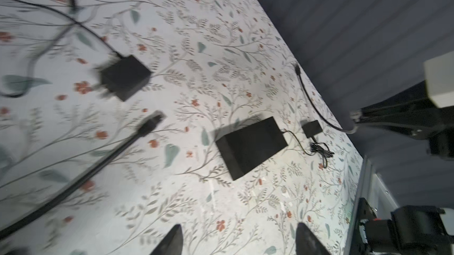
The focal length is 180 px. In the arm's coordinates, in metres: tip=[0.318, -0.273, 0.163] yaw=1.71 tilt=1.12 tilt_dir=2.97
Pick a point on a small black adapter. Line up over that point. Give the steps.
Small black adapter: at (126, 75)
Going straight down, the gripper lands at: (165, 244)
Error right in the image ≈ -0.090 m
Error up in the image ≈ 0.169 m
Image right, in the arm's axes = (cos(yaw), sin(yaw)) = (cos(1.71), sin(1.71)) = (-0.139, 0.990)
Image up, in the arm's axes = (-sin(yaw), cos(yaw)) = (-0.990, -0.139)
Move = error right × image right + error up × image up = -0.090 × (-0.139, 0.990) + 0.169 × (-0.990, -0.139) = (-0.155, -0.113) m
Target = tip + move = (0.318, -0.273) + (-0.155, -0.113) = (0.163, -0.386) m
Distance to move = √((-0.155)² + (-0.113)²) = 0.192 m
Lined up before moving (within 0.02 m)? 0.192 ≥ 0.02, so no
